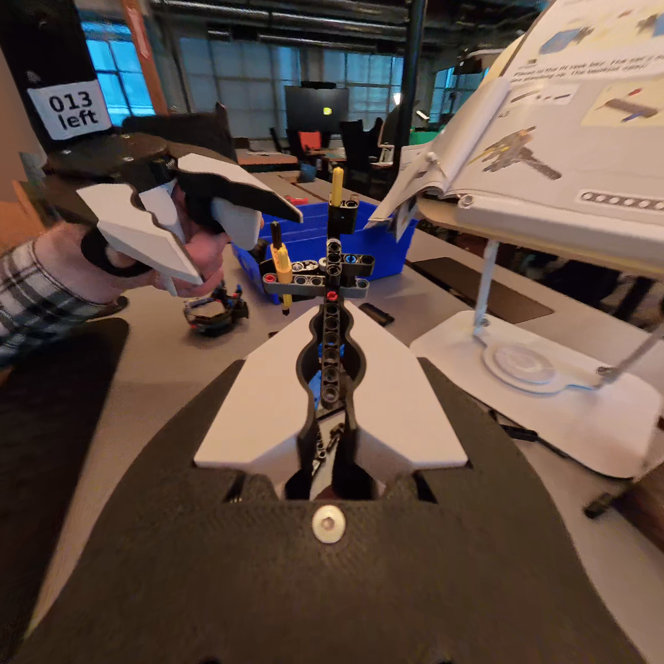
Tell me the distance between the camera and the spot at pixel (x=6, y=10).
Approximately 13.3 cm
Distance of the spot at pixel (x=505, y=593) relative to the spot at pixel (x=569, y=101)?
Approximately 35.8 cm
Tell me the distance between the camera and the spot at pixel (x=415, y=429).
Approximately 7.1 cm
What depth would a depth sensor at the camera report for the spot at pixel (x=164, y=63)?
Approximately 471.5 cm
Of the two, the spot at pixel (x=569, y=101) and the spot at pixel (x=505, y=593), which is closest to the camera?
The spot at pixel (x=505, y=593)
